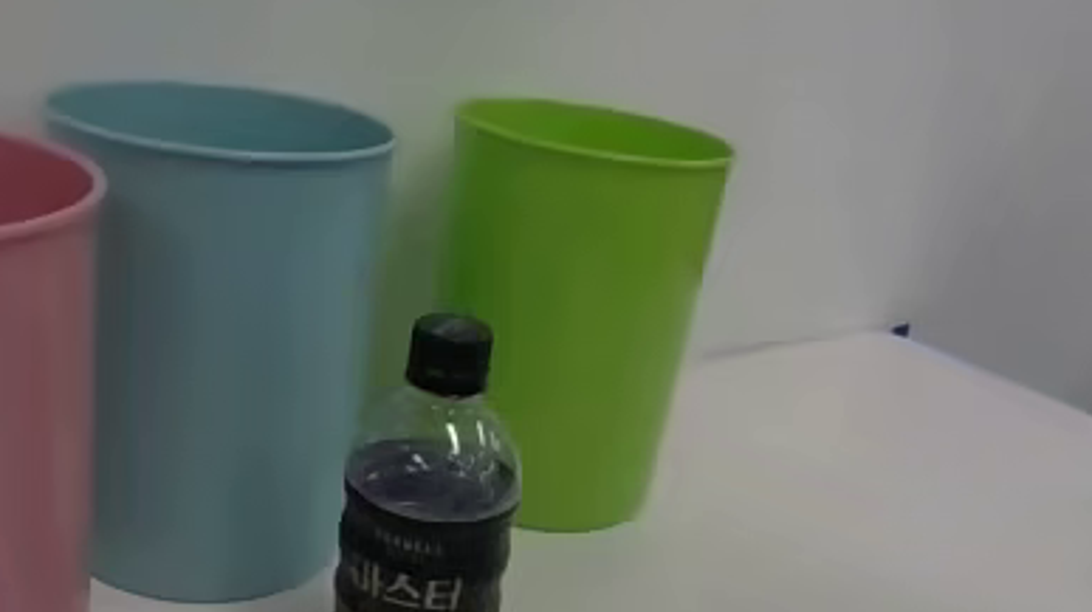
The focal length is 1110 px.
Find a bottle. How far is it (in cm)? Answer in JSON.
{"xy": [421, 551], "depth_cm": 41.2}
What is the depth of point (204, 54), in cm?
57.8
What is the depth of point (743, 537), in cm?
68.7
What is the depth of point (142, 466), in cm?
51.3
